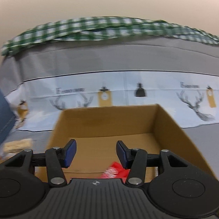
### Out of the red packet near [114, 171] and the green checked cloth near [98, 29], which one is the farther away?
It's the green checked cloth.

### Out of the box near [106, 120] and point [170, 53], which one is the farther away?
It's point [170, 53].

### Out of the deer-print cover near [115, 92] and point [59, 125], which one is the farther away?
It's the deer-print cover near [115, 92].

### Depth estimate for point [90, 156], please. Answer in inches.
It's 13.0 in away.

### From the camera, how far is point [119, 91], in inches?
The camera is 23.3 in from point [119, 91].

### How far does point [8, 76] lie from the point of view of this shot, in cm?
Approximately 48.0 cm.

